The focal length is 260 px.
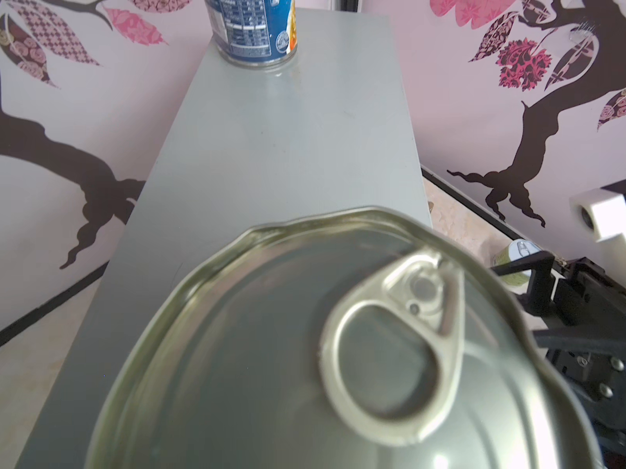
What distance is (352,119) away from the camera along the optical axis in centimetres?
23.5

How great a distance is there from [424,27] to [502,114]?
234 millimetres

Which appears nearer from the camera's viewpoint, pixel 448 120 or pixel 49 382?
pixel 49 382

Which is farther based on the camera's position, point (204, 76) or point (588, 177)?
point (588, 177)

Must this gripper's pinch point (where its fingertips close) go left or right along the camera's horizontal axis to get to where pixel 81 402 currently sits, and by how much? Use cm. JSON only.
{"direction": "left", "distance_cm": 11.9}

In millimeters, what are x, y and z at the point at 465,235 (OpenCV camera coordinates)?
(352, 2, 568)

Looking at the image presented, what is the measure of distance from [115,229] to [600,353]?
0.715m

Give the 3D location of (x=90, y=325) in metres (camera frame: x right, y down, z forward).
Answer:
(-0.118, 0.046, 0.158)

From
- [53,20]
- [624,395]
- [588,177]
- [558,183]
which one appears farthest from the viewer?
[558,183]

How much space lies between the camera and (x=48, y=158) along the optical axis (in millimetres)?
430

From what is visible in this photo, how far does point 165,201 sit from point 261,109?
0.364ft

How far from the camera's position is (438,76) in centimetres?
54.3

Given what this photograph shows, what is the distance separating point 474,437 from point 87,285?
673 millimetres

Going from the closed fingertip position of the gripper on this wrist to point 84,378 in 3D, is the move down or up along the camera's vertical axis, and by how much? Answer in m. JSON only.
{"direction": "down", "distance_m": 0.019}

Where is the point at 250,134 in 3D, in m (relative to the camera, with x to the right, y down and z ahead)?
(-0.051, -0.079, 0.226)

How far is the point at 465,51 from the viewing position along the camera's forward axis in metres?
0.476

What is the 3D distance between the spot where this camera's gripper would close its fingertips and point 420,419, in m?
0.029

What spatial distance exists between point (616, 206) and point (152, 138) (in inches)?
24.89

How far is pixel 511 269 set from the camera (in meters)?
0.258

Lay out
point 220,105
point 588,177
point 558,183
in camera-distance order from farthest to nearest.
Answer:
point 558,183 → point 588,177 → point 220,105

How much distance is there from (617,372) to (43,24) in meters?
0.640

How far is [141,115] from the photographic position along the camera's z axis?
1.566 feet

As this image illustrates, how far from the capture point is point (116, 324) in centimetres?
15.8

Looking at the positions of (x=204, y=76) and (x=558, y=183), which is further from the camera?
(x=558, y=183)

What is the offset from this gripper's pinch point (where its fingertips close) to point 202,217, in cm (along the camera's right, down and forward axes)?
(-8.4, -5.8, 9.3)

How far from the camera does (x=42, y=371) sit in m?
0.477

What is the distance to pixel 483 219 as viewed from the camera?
649mm
